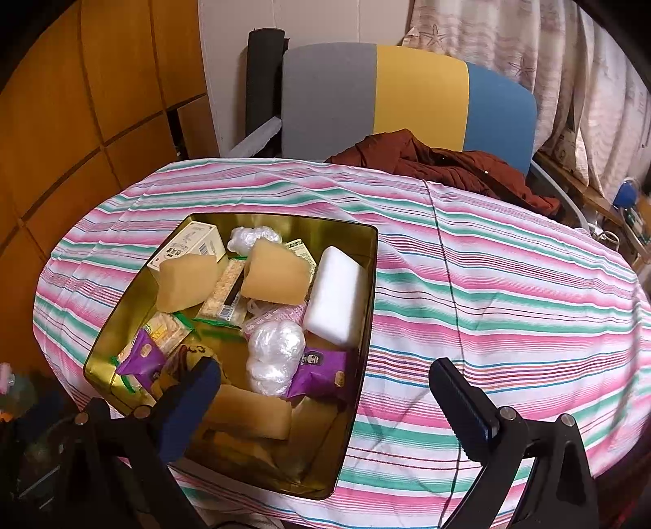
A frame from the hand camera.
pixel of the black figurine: Black figurine not found.
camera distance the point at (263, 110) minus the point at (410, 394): 68.8 centimetres.
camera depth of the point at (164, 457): 5.1 centimetres.
